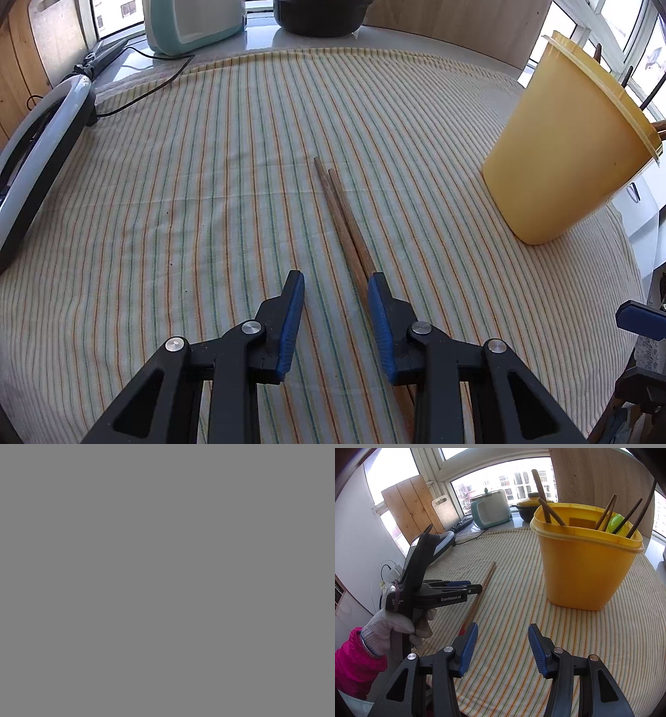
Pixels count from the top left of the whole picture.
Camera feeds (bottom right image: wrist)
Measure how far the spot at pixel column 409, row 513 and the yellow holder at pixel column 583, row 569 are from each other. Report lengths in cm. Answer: 72.2
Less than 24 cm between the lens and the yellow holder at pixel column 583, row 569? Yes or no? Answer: yes
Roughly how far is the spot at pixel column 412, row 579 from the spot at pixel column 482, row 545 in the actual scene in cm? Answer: 30.9
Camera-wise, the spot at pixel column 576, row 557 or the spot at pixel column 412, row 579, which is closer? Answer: spot at pixel column 576, row 557
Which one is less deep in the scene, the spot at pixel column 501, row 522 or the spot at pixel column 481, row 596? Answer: spot at pixel column 481, row 596
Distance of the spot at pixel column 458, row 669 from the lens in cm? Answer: 6.4
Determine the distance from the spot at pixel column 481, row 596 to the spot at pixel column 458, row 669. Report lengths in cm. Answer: 20.1
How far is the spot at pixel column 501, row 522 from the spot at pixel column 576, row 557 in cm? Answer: 49.2
